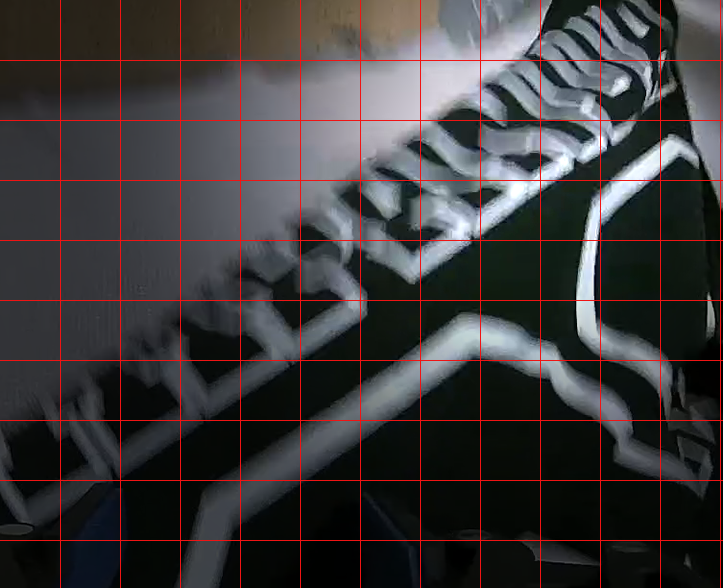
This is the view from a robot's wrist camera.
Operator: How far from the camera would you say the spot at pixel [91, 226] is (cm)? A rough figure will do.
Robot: 34
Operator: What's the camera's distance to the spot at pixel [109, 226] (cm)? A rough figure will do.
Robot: 35
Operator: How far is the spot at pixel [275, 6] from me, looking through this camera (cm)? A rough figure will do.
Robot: 57
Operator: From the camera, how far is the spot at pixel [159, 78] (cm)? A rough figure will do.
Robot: 51
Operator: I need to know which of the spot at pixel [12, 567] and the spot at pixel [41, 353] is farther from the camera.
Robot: spot at pixel [41, 353]
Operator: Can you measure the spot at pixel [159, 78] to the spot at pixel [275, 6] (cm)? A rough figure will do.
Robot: 13
